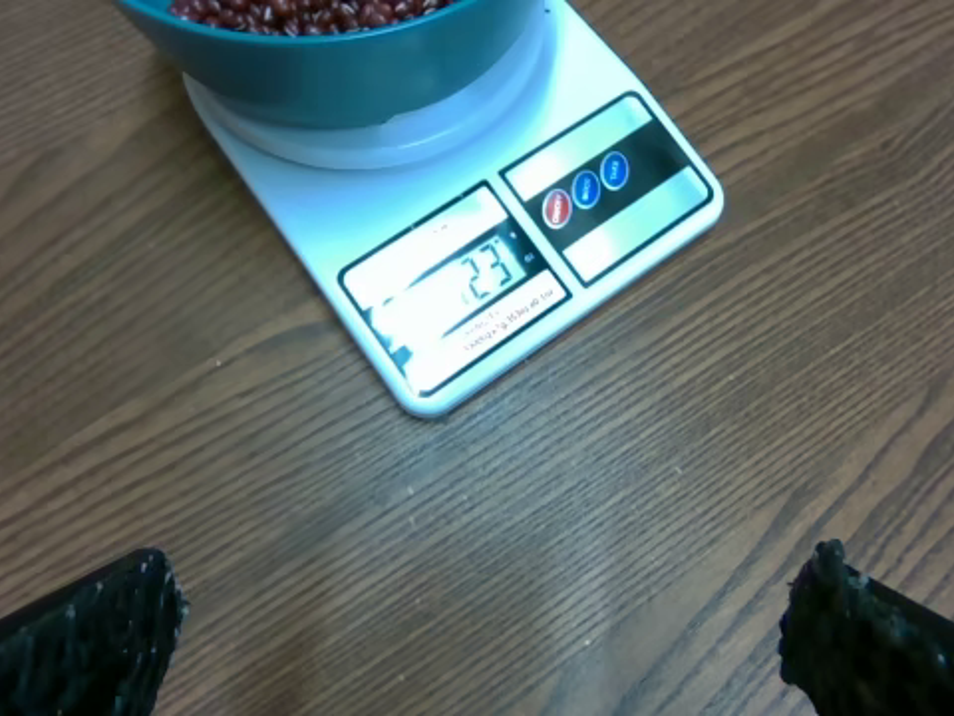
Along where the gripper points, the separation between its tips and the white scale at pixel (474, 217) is 17.0 cm.
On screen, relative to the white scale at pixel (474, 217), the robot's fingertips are lower.
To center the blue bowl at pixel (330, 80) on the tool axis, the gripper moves 4.7 cm left and 6.3 cm up.
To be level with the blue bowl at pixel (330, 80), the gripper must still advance 12.8 cm.
